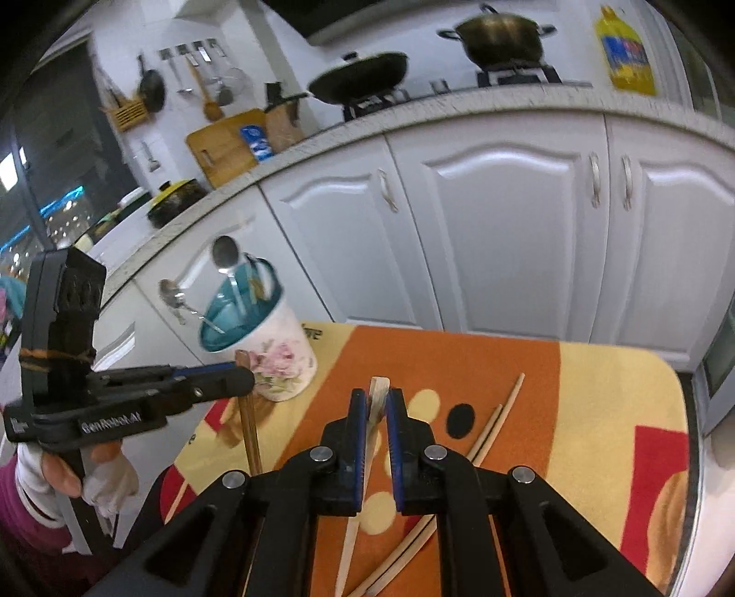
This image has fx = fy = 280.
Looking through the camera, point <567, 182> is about 381 millimetres away.
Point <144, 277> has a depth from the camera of 508 millimetres.
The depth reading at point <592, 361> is 220 millimetres.
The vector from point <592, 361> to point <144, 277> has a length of 829 millimetres.
